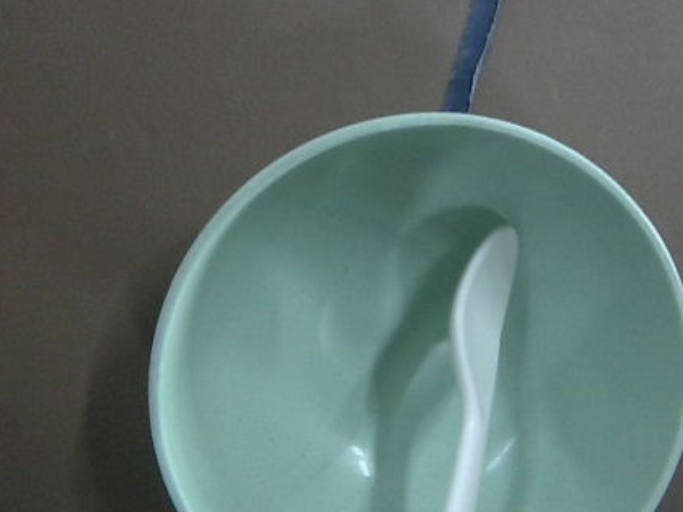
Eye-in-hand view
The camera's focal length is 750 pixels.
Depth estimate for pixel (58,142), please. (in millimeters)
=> 252
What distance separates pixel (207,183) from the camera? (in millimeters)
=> 255
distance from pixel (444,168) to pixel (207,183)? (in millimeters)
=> 81
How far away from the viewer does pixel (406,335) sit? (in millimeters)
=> 247
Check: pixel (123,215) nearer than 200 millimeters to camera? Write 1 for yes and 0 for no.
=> 0
